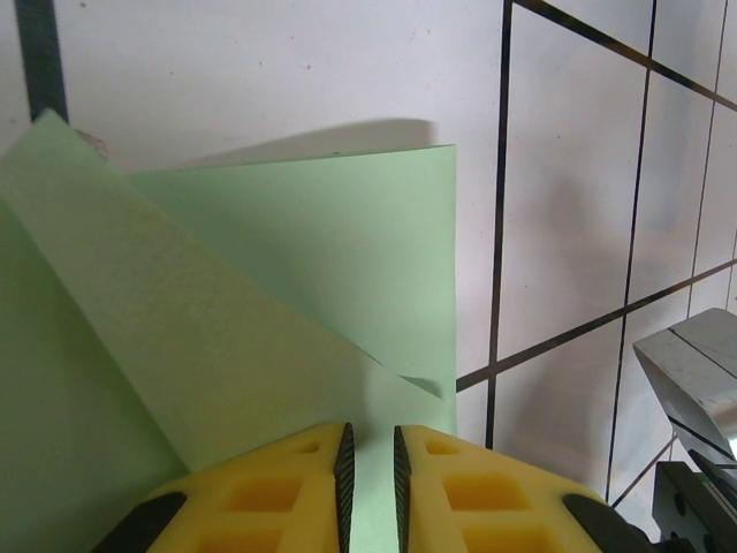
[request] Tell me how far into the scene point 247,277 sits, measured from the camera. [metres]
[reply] About 0.075 metres from the camera.
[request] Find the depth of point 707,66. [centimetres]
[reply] Point 707,66 sits about 22.6 centimetres away.
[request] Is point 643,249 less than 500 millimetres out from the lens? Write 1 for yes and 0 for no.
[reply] 1
